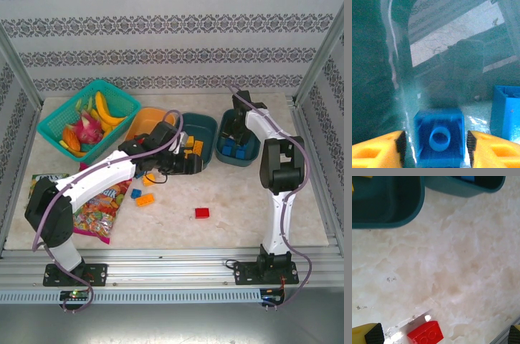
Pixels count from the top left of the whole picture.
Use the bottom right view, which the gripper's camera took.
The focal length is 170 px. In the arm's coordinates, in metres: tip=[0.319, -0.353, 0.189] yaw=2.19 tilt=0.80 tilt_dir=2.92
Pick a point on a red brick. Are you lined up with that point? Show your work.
Red brick: at (425, 337)
Spot straight below the gripper: (368, 299)
Offset right in the picture: about 0.076 m
Offset up in the picture: about -0.059 m
Picture right, in the arm's axes = (cos(yaw), sin(yaw)) = (cos(2.19), sin(2.19)) = (-0.580, 0.814)
Picture up, in the arm's axes = (-sin(yaw), cos(yaw)) = (-0.814, -0.580)
Move = offset right * picture right + offset up * picture up = 0.076 * (-0.580, 0.814) + (-0.059) * (-0.814, -0.580) = (0.004, 0.096) m
Goal = tip + move = (0.319, -0.353) + (0.004, 0.096) = (0.323, -0.257) m
Length of the move = sqrt(0.004^2 + 0.096^2) = 0.096 m
Lined up (within 0.02 m)? 0.096 >= 0.02, so no
